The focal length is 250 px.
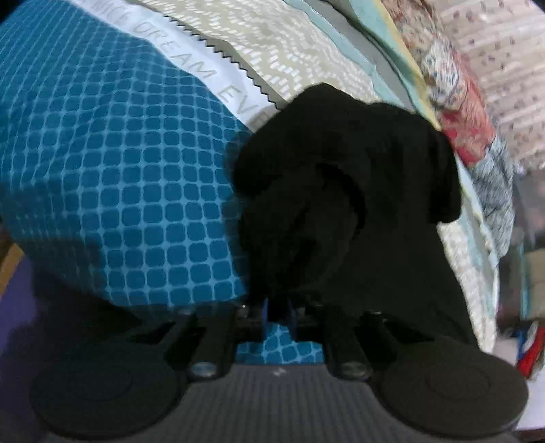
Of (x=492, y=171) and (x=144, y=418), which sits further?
(x=492, y=171)

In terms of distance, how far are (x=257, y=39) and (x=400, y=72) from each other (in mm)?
464

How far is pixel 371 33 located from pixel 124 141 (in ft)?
2.029

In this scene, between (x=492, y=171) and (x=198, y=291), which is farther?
(x=492, y=171)

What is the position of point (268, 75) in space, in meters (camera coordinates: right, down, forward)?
(-0.010, -0.149, 0.206)

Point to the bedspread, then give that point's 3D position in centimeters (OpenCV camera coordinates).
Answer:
(112, 177), at (-8.9, -3.0, 11.2)

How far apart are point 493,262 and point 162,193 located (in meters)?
1.108

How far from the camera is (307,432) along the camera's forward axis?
1.52 inches

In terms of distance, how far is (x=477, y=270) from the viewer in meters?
0.537

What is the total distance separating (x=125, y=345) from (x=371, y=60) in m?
0.591

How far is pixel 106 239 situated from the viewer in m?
0.107

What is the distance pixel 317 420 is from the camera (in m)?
0.042

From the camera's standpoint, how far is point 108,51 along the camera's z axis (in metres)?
0.120

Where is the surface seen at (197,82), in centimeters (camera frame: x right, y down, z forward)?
(-6.1, -11.3, 15.9)

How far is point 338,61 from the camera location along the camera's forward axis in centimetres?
32.6

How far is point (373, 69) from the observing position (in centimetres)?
40.9

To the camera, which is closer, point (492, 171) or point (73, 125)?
point (73, 125)

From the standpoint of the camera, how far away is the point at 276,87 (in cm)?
20.7
